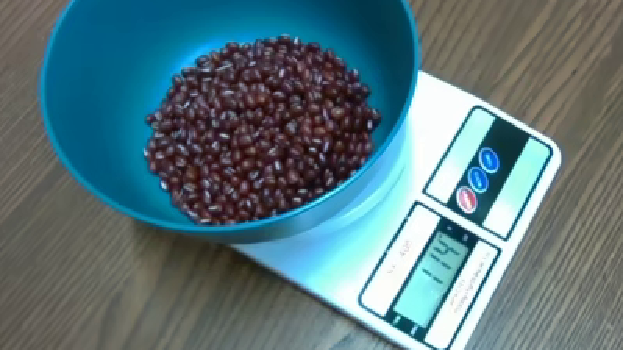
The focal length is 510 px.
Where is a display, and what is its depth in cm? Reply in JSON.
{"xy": [445, 255], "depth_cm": 28.0}
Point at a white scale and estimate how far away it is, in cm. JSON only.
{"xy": [403, 261], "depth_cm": 27.7}
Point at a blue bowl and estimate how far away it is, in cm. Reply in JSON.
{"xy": [150, 16], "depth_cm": 26.5}
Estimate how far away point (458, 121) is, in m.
0.302
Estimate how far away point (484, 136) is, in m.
0.300
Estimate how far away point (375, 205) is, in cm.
28.5
